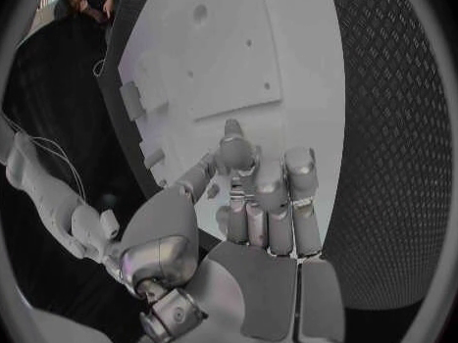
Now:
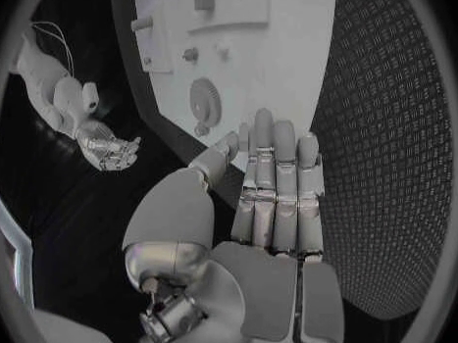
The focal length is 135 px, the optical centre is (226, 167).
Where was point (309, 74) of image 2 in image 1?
[325, 182]
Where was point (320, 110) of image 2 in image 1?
[336, 201]
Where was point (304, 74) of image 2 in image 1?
[321, 184]
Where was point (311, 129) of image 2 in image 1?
[330, 215]
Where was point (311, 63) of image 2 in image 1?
[326, 173]
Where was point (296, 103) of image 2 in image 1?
[316, 204]
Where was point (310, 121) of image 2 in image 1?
[330, 213]
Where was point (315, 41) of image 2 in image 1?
[328, 156]
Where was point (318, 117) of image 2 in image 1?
[335, 206]
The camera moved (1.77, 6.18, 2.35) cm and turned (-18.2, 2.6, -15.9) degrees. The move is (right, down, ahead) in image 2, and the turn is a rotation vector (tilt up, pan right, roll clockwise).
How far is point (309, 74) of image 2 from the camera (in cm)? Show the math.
Same point in image 1: (325, 182)
Lens distortion: too large to triangulate
Depth ≈ 8.7 cm
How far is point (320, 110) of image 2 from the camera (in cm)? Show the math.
Same point in image 1: (336, 201)
Lens distortion: too large to triangulate
Depth ≈ 9.9 cm
